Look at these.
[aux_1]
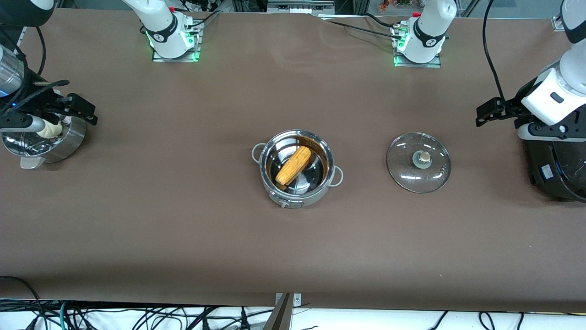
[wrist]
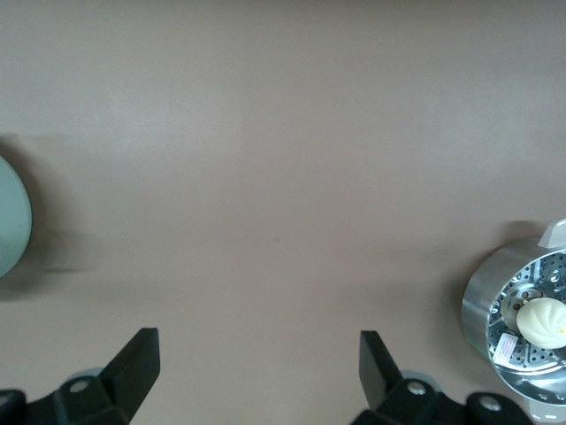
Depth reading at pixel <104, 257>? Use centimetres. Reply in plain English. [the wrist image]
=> Looks like 56.3 centimetres.
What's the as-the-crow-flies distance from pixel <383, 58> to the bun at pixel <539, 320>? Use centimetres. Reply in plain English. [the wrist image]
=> About 46.6 centimetres.
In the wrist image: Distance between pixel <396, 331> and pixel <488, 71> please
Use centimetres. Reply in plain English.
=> 43.5 centimetres
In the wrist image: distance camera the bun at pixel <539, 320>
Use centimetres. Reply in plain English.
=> Approximately 52.1 centimetres.
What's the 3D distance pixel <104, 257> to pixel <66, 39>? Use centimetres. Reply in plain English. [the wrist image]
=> 34.4 centimetres
